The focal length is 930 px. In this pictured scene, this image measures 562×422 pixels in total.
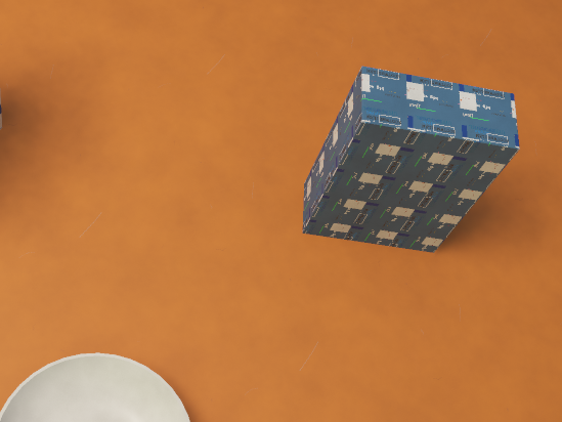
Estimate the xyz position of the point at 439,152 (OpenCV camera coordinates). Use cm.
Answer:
(15.3, -5.7, 89.6)

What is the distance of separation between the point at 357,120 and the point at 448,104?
0.301 ft

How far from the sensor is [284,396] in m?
0.95

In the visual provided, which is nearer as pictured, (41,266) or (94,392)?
(94,392)

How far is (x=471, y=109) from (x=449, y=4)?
0.43m

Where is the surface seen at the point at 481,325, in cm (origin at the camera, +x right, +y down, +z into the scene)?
(22.6, 12.8, 104.4)

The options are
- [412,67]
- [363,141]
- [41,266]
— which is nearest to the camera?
[363,141]

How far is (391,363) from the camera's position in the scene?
996mm

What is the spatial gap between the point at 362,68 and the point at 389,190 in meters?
0.14

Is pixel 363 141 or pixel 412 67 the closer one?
pixel 363 141

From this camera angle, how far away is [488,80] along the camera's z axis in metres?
1.23

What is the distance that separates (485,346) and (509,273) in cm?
10.2

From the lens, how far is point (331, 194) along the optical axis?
97.2cm

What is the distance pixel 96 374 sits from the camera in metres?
0.90

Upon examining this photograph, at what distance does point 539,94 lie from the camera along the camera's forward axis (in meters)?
1.24

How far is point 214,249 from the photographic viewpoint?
1.01 m

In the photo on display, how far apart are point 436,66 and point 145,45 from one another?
380 mm

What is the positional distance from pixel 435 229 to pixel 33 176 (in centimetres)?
44.5

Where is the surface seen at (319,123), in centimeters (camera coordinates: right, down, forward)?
(4.7, -10.6, 113.0)

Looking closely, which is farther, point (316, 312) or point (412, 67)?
point (412, 67)

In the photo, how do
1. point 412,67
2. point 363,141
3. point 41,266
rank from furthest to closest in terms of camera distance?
point 412,67
point 41,266
point 363,141

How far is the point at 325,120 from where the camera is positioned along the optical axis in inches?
44.64

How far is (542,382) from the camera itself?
3.368 feet
